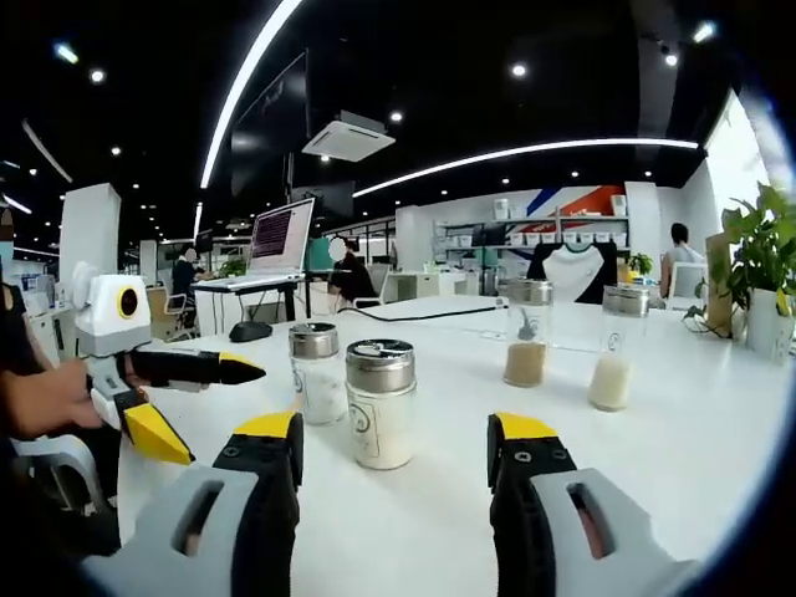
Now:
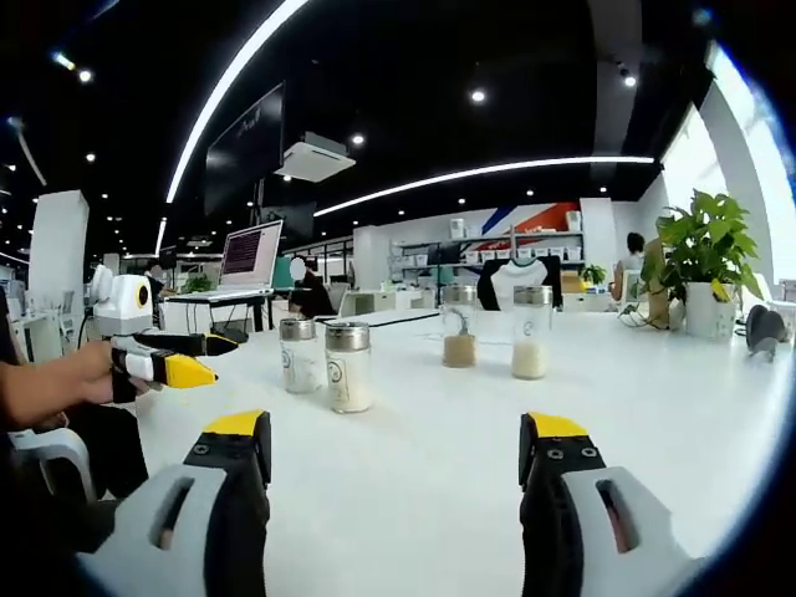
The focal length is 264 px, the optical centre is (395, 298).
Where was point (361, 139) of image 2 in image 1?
[399, 117]
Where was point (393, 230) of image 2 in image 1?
[436, 210]
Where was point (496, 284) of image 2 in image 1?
[549, 271]
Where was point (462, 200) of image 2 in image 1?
[505, 180]
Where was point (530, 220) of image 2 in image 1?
[575, 203]
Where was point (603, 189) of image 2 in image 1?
[648, 173]
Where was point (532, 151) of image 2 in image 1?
[576, 130]
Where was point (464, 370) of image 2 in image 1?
[530, 389]
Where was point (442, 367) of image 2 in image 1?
[502, 384]
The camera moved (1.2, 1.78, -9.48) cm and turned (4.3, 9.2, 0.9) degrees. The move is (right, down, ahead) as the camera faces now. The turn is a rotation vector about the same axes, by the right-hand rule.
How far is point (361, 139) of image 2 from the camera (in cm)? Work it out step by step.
Match in image 1: (399, 117)
Lens distortion: too large to triangulate
Estimated depth: about 268.9 cm
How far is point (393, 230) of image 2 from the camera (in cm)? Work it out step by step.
Match in image 1: (436, 210)
Lens distortion: small
Without the rotation = (436, 210) rotated by (-4.3, -9.2, -0.9) degrees = (392, 232)
Disparity in y = 232 - 230 = 2 px, too small to triangulate
Estimated depth: about 579.2 cm
